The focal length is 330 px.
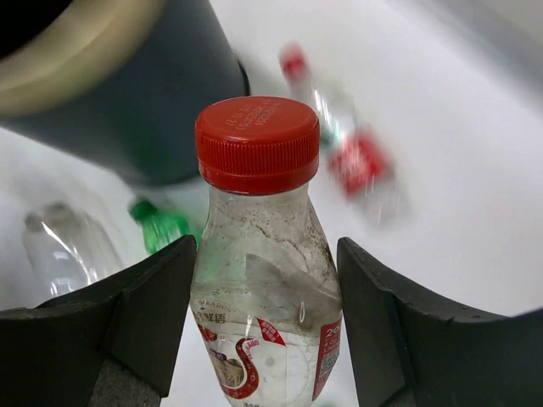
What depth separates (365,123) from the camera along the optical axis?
43.8cm

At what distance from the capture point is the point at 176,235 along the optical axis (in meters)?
0.39

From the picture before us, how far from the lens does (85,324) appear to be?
0.07 m

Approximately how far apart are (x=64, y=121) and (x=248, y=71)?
0.29 meters

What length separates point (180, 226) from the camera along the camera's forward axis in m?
0.40

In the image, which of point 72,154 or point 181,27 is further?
point 72,154

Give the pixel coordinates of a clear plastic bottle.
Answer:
[264,297]

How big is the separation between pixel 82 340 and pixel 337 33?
0.49 m

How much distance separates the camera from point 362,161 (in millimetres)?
367

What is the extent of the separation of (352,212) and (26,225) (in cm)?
45.1

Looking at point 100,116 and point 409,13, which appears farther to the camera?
point 409,13

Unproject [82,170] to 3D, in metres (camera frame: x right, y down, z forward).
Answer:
(-0.279, -0.043, 0.469)

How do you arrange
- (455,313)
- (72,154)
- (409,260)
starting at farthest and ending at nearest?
(409,260) → (72,154) → (455,313)

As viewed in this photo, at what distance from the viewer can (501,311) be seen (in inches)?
15.05

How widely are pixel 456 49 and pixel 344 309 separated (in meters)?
0.45

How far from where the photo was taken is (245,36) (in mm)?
478

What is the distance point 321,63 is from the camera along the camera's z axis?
1.505 ft

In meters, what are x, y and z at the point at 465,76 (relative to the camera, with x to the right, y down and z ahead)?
(0.245, -0.164, 0.434)
